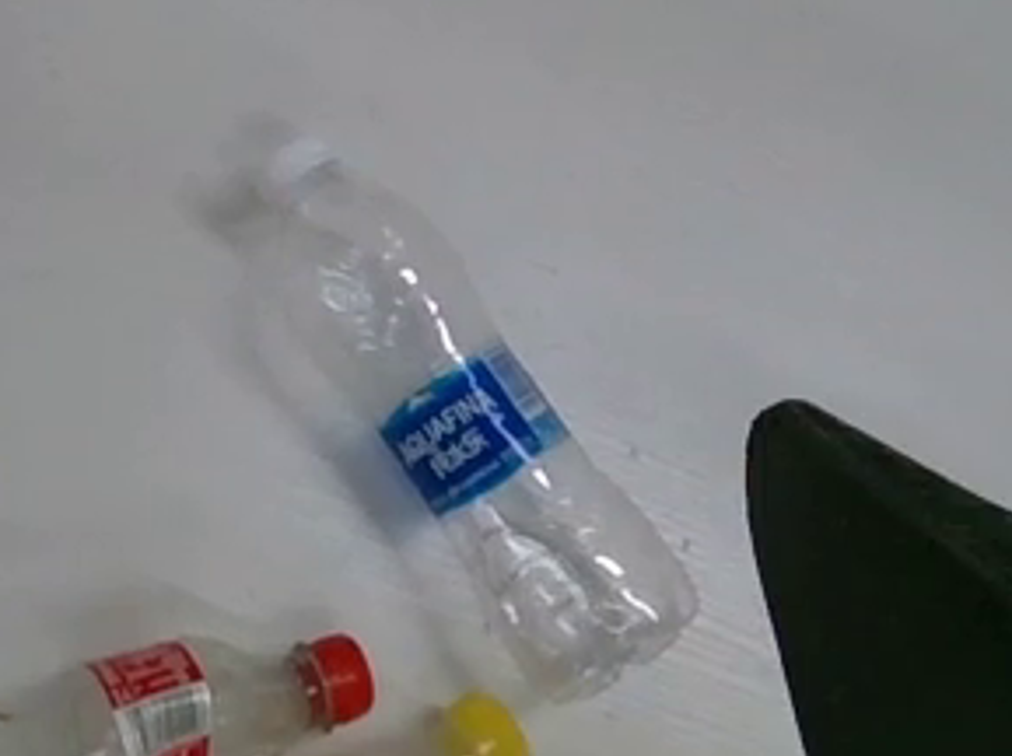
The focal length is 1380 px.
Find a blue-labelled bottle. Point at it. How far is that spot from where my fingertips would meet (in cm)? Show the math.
Where the fingertips would meet: pixel (331, 428), depth ≈ 14.9 cm
Blue-labelled bottle: pixel (590, 593), depth ≈ 49.6 cm
Forward = object depth - fingertip depth = 49.6 - 14.9 = 34.7 cm
Right of the fingertips ≈ 8.0 cm
Down from the fingertips ≈ 9.8 cm
Straight-line distance = sqrt(forward^2 + right^2 + down^2) = sqrt(34.7^2 + 8.0^2 + 9.8^2) = 36.9 cm
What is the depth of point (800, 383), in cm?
57.8
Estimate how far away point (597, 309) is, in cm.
56.7
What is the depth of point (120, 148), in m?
0.54
